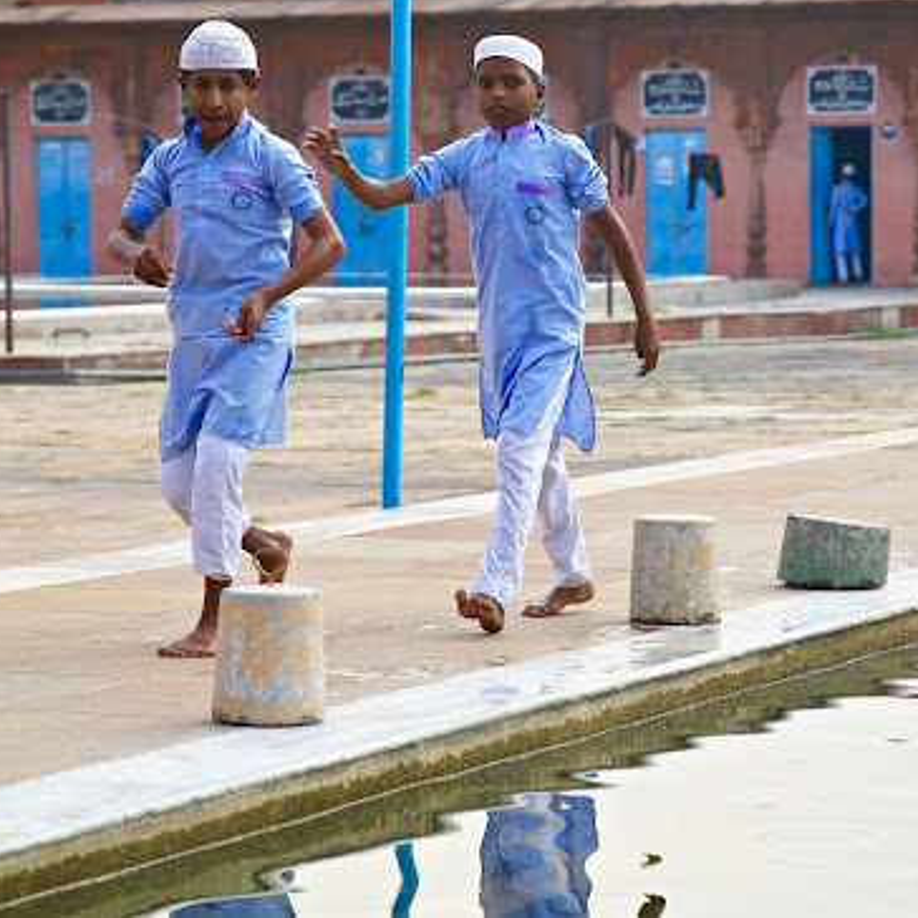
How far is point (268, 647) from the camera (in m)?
5.715
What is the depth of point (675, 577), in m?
7.293
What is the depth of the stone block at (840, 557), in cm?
806.2
